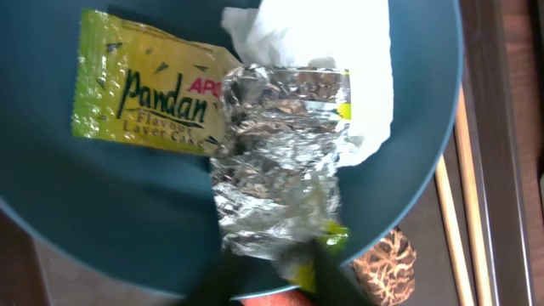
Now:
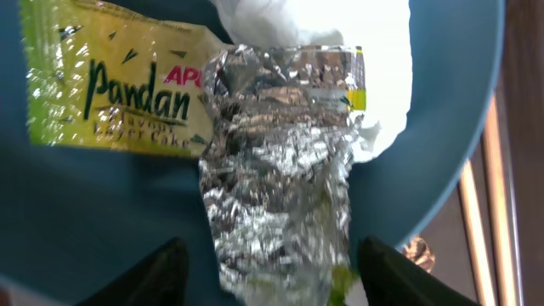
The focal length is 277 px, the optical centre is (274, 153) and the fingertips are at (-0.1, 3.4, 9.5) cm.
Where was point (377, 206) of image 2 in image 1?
[364, 204]
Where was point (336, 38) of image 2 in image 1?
[329, 62]
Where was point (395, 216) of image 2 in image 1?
[377, 211]
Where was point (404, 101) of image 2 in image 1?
[387, 115]
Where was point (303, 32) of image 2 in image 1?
[302, 56]
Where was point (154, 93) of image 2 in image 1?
[177, 99]
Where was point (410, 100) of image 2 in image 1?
[393, 114]
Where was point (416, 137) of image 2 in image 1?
[398, 145]
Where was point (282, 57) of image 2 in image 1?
[284, 75]
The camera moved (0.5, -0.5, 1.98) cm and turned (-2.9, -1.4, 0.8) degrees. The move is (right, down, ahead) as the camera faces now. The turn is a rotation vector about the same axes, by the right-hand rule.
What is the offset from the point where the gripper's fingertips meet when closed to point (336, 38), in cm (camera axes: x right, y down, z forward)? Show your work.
Match in image 1: (329, 62)
Lens distortion: small
Without the rotation = (329, 62) rotated by (2.9, 1.4, -0.8) degrees = (336, 45)
Parallax in y = 45 − 38 = 7 px, too small to triangulate
Estimated depth ≈ 10.6 cm
Right of the camera = (x − centre x) × depth ÷ focal length = (336 − 274) × 10.6 ÷ 277 = 2.4 cm
Down from the camera = (y − centre y) × depth ÷ focal length = (38 − 153) × 10.6 ÷ 277 = -4.4 cm
From the fingertips = (right, down, depth) − fingertips = (2.4, -4.4, 10.6) − (-0.1, 3.4, 9.5) = (2.5, -7.8, 1.1) cm
If I closed now, would that point be between the fingertips? no
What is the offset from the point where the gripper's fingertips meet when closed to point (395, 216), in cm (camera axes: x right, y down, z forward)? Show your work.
Match in image 1: (377, 211)
Lens distortion: small
Without the rotation = (377, 211) rotated by (2.9, 1.4, -0.8) degrees = (384, 195)
Parallax in y = 195 − 216 = -21 px
Pixels from centre = 195 − 153 = 42 px
Depth = (focal length × move down − pixels from centre × move ahead) ÷ parallax = (277 × (-0.5) − 42 × 1.98) ÷ (-21) = (-138.5 − 83.16) ÷ (-21) = -221.66 ÷ (-21) = 10.6 cm
Right of the camera = (x − centre x) × depth ÷ focal length = (395 − 274) × 10.6 ÷ 277 = 4.6 cm
Down from the camera = (y − centre y) × depth ÷ focal length = (216 − 153) × 10.6 ÷ 277 = 2.4 cm
From the fingertips = (right, down, depth) − fingertips = (4.6, 2.4, 10.6) − (-0.1, 3.4, 9.5) = (4.7, -1.0, 1.1) cm
If I closed now, would that point be between the fingertips? maybe
